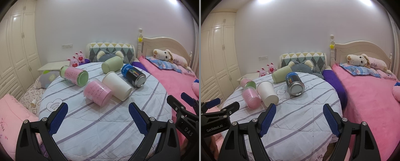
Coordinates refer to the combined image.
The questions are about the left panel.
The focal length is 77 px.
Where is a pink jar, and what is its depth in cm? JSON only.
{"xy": [97, 93], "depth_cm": 19.9}
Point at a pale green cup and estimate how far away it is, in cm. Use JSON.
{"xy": [112, 65], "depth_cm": 36.7}
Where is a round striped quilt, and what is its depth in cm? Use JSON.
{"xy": [102, 124], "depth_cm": 16.9}
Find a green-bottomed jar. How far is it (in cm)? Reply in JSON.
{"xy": [74, 75], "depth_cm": 27.6}
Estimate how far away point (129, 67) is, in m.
0.31
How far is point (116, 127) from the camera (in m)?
0.16
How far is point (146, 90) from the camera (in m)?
0.26
